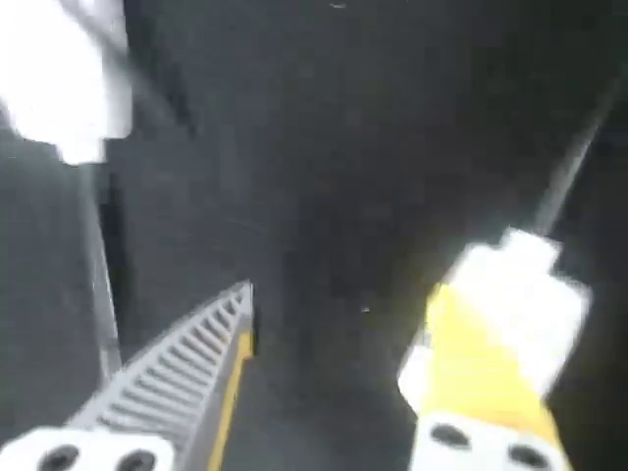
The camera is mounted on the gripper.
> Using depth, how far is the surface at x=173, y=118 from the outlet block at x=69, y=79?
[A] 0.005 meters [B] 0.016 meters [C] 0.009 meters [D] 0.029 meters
D
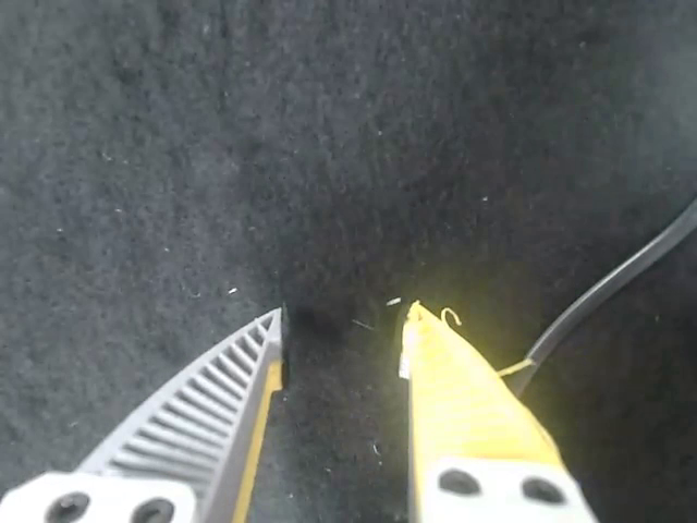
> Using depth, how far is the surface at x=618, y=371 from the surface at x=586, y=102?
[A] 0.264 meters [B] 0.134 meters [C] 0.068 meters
C
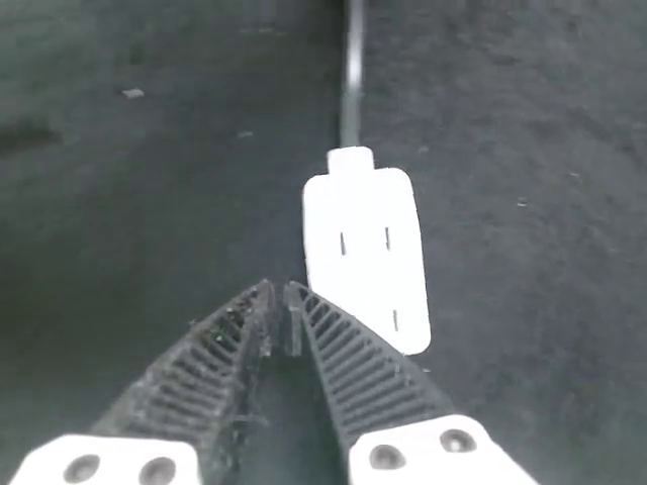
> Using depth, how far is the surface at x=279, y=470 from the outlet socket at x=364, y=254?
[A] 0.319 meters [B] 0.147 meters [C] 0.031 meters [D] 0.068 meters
D
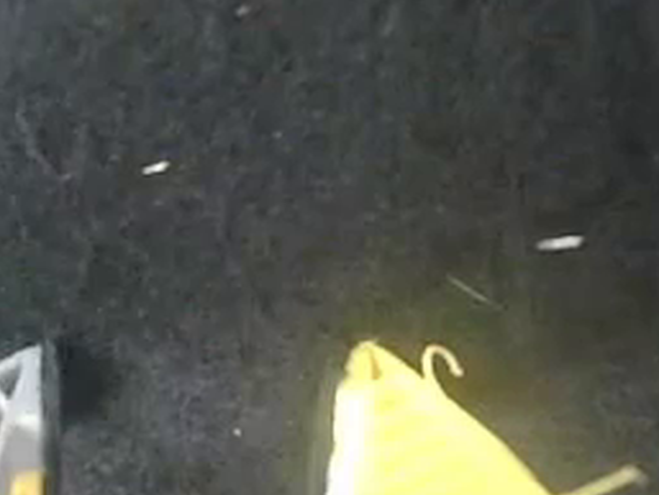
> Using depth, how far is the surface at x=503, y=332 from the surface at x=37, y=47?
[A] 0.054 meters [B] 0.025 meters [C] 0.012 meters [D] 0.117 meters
A
